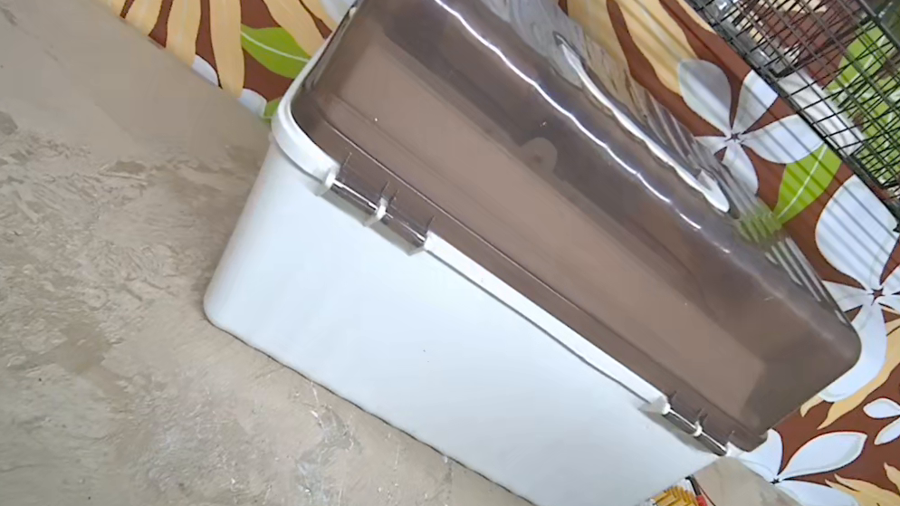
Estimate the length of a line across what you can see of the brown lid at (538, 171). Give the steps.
Physical size ≈ 30.8 cm
Opposite edges: (361, 1), (789, 412)
Apparent size = √((789 - 361)² + (412 - 1)²) = 593 px
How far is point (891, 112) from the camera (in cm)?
49.6
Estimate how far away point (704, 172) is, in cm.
36.2
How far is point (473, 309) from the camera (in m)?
0.317
